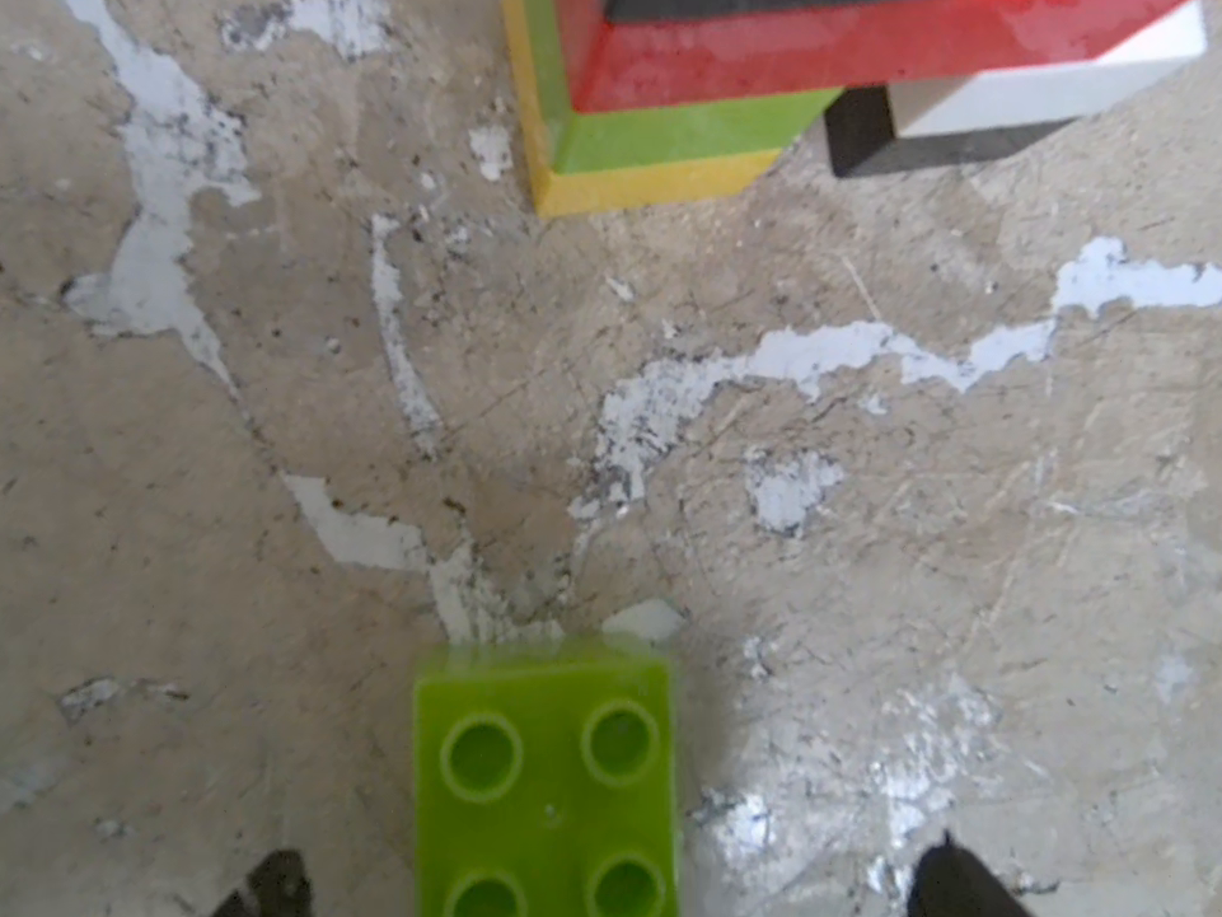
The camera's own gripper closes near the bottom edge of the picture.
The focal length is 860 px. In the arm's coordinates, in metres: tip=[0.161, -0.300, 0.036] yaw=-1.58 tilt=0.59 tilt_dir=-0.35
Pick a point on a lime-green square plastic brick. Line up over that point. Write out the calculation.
Lime-green square plastic brick: at (544, 803)
Going straight down, the gripper lands at: (621, 881)
Error right in the picture ≈ -0.008 m
Error up in the picture ≈ 0.008 m
Picture right, in the arm's axes = (cos(yaw), sin(yaw)) = (cos(-1.58), sin(-1.58)) = (-0.009, -1.000)
Picture up, in the arm's axes = (-sin(yaw), cos(yaw)) = (1.000, -0.009)
Move = error right × picture right + error up × picture up = -0.008 × (-0.009, -1.000) + 0.008 × (1.000, -0.009) = (0.008, 0.008) m
Goal = tip + move = (0.161, -0.300) + (0.008, 0.008) = (0.169, -0.292) m
Length of the move = √(0.008² + 0.008²) = 0.011 m
Lined up before the move (within 0.02 m)? 0.011 < 0.02, so yes
